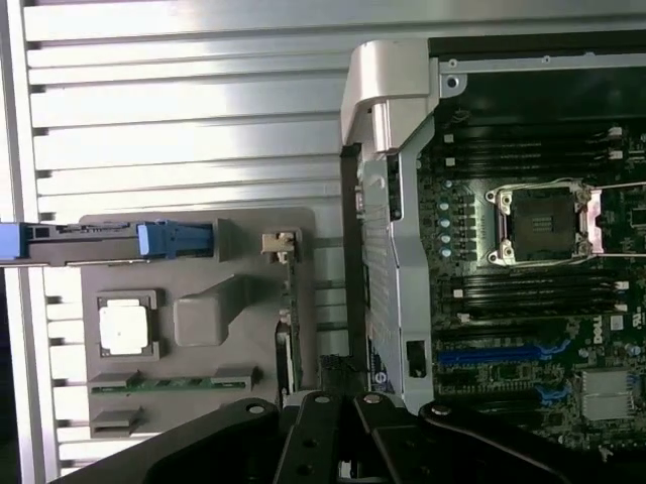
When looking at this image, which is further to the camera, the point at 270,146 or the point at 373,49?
the point at 270,146

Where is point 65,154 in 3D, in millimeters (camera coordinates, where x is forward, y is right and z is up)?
(373, -244, 87)

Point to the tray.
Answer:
(262,227)

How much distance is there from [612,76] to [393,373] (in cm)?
21.6

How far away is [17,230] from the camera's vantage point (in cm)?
21.5

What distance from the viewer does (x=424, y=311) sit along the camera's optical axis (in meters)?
0.209

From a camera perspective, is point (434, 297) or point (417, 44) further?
point (434, 297)

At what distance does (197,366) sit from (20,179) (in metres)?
0.243

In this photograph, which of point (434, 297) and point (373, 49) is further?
point (434, 297)

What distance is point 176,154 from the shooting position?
37.4cm

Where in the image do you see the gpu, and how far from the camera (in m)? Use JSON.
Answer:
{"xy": [287, 319], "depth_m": 0.296}

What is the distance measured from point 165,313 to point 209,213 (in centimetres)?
10.3

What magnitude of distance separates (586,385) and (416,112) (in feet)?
1.025

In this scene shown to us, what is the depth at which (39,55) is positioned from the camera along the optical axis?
0.369 metres

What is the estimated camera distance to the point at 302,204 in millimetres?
376

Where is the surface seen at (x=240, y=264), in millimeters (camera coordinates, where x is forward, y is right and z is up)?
(371, -76, -17)

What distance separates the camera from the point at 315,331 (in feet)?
1.238

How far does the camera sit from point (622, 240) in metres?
0.360

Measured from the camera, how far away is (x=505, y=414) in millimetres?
363
